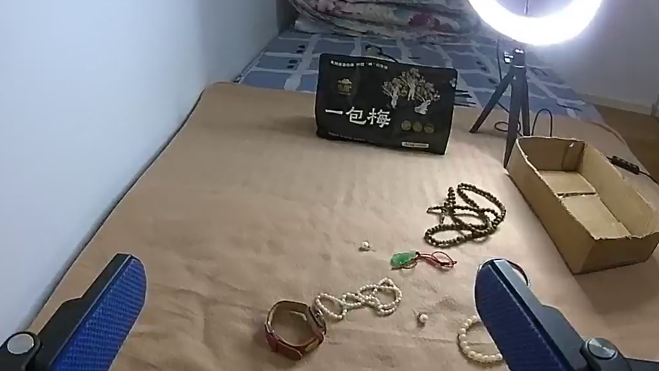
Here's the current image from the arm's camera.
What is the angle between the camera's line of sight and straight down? Approximately 54 deg
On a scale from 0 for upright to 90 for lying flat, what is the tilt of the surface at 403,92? Approximately 12 deg
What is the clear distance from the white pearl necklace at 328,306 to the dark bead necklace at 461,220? Approximately 8.6 centimetres
